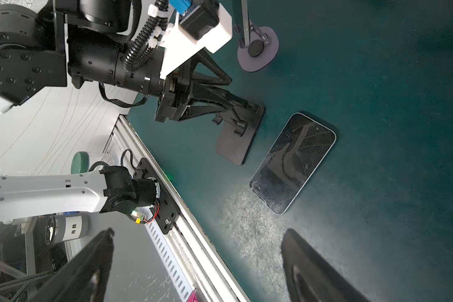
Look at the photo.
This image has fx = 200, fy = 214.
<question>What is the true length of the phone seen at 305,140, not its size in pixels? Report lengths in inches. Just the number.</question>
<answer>5.7</answer>
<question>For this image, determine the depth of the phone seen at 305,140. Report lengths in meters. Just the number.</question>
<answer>0.311</answer>
